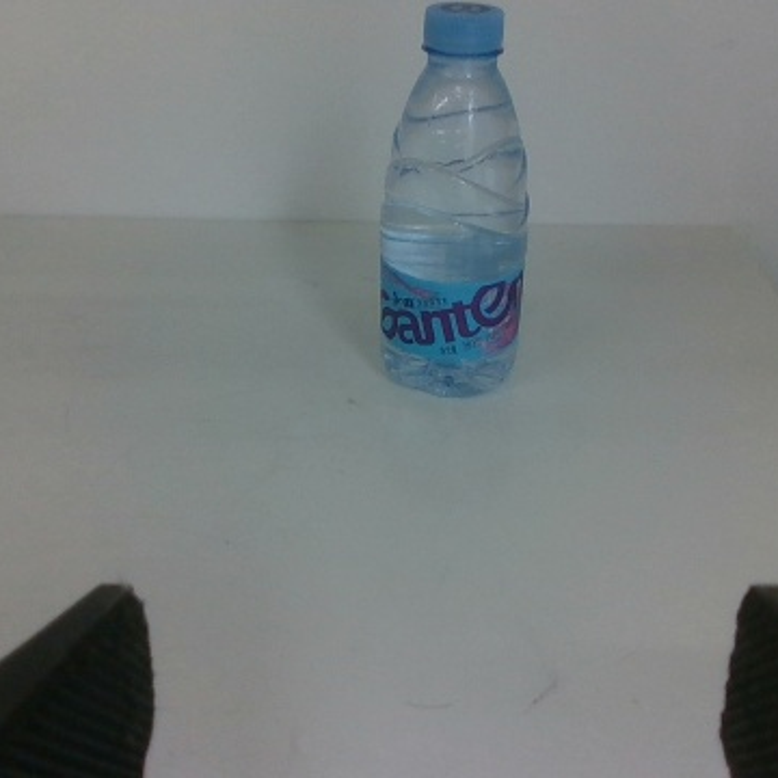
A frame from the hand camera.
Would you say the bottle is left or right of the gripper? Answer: right
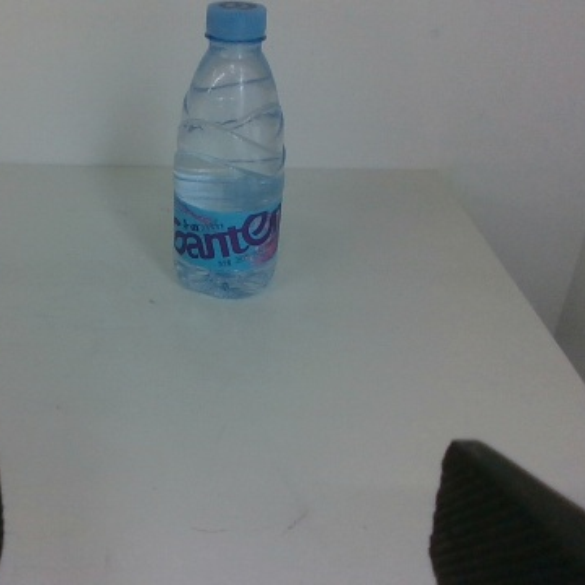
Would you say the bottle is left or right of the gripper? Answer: right
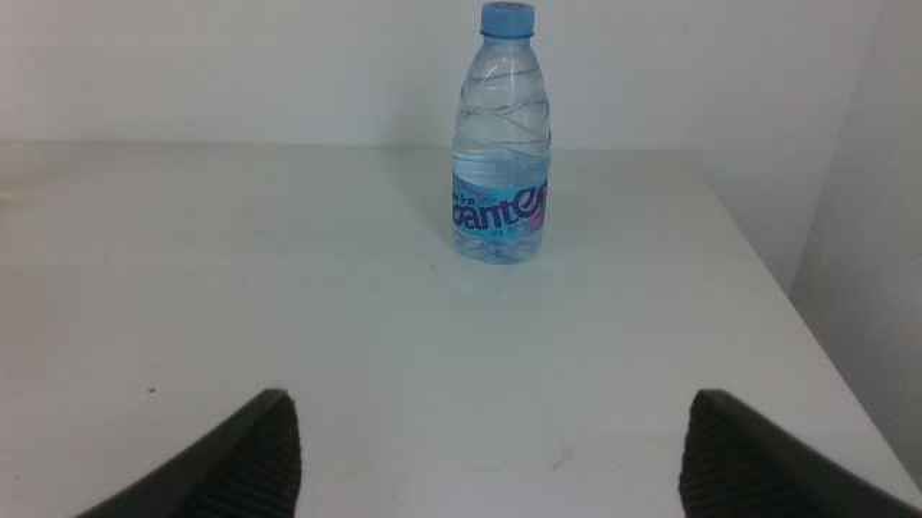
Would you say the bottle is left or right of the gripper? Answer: right
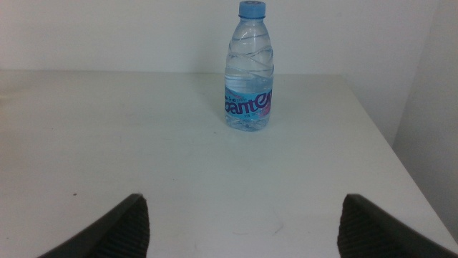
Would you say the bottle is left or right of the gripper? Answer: right
